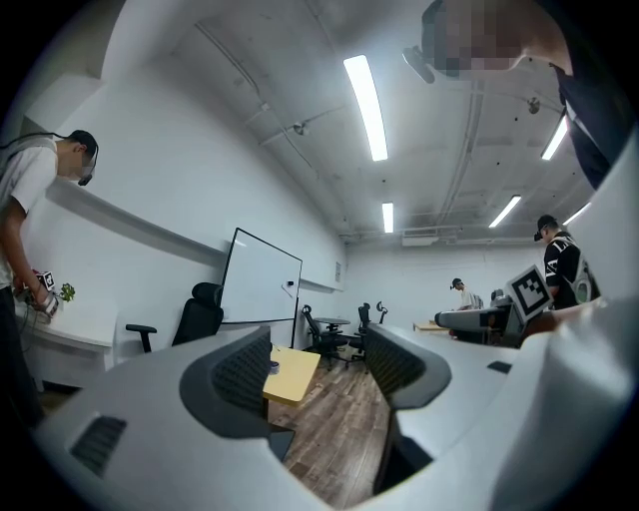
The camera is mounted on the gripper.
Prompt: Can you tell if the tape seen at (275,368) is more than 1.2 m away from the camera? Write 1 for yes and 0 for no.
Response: 0

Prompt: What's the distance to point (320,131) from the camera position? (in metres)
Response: 1.65

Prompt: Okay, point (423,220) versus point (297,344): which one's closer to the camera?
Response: point (297,344)

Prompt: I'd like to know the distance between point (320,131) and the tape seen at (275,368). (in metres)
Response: 2.45

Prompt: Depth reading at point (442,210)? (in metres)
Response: 2.82

